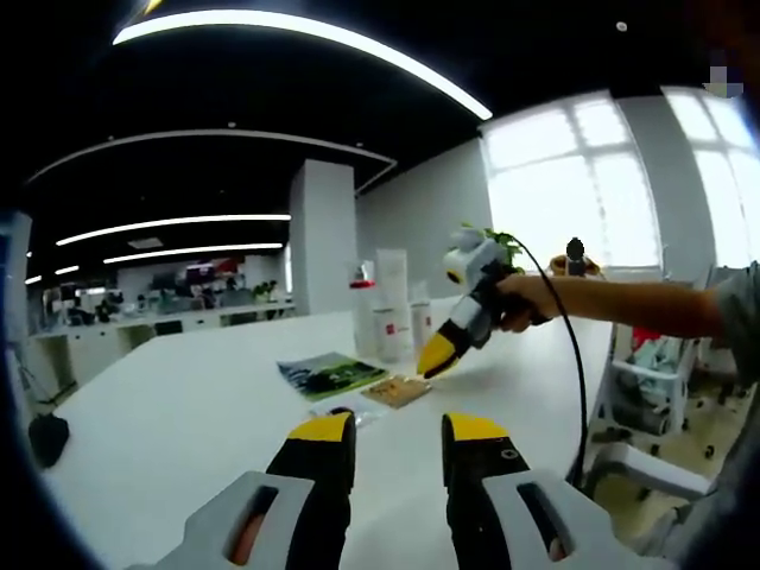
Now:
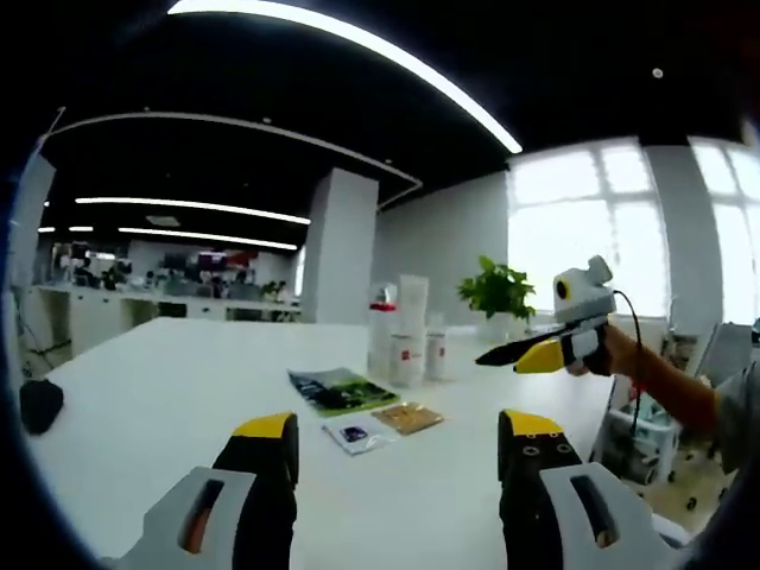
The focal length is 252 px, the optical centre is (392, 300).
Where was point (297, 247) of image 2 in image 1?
[282, 244]
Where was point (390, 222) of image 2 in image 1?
[370, 205]
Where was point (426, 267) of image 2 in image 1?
[410, 243]
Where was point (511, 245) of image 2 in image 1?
[493, 210]
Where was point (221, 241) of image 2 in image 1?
[206, 252]
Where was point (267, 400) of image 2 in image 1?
[262, 396]
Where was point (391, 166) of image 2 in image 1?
[363, 149]
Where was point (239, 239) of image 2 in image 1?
[223, 247]
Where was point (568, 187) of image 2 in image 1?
[544, 146]
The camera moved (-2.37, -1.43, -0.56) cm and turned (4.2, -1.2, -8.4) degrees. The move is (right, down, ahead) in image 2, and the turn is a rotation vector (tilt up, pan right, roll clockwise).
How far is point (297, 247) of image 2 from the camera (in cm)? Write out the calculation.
Match in image 1: (282, 244)
Lens distortion: too large to triangulate
Depth ~ 505.6 cm
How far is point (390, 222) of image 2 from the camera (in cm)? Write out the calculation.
Match in image 1: (370, 205)
Lens distortion: small
Corrected for the turn = (370, 205) rotated by (-4.2, 1.2, 8.4) degrees = (388, 224)
Disparity in x = 388 - 390 = -2 px, too small to triangulate
Depth ~ 422.2 cm
